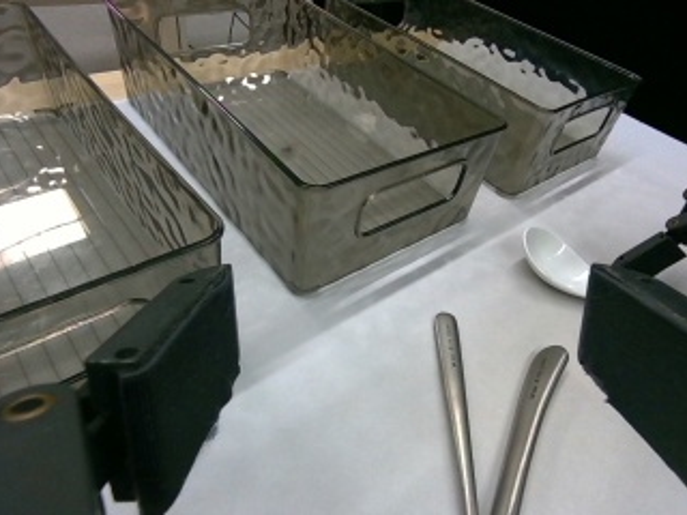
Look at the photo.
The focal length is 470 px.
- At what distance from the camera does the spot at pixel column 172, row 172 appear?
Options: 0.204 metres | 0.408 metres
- 0.204 metres
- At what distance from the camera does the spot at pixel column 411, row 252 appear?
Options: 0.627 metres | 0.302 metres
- 0.302 metres
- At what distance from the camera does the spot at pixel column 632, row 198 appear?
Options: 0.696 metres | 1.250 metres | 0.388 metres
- 0.388 metres
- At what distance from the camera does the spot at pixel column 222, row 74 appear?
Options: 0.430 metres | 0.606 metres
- 0.430 metres
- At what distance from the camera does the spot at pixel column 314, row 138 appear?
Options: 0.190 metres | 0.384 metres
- 0.384 metres
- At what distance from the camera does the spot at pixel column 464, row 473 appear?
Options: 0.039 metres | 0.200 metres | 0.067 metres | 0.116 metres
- 0.200 metres
